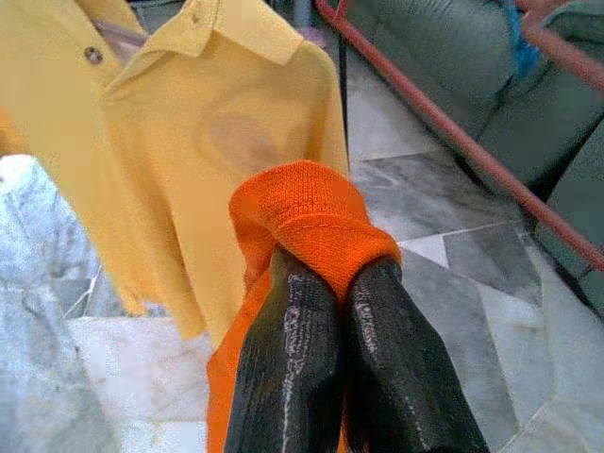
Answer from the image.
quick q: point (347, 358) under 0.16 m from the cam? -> Yes.
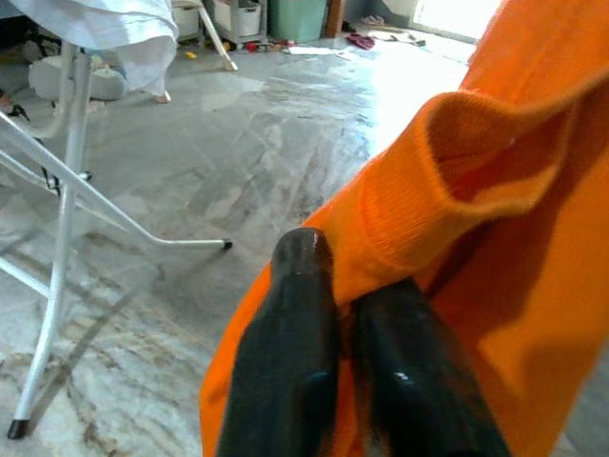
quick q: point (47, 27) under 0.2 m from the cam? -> No.
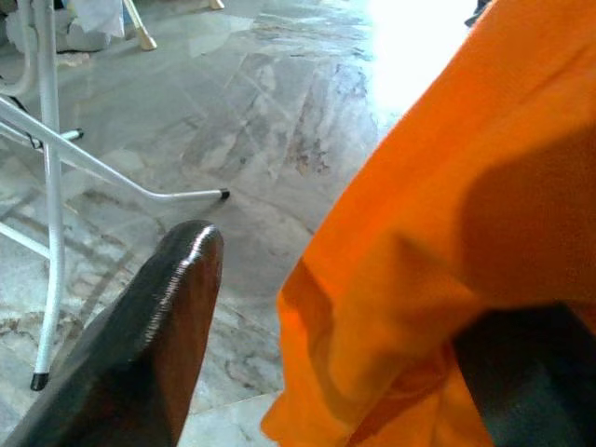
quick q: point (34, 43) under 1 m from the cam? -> Yes.
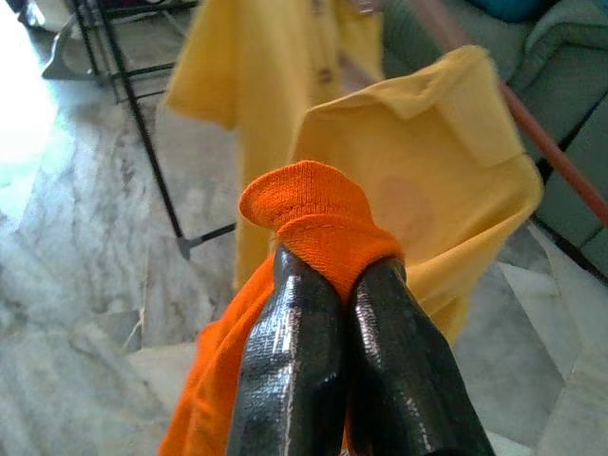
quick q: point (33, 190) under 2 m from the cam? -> Yes.
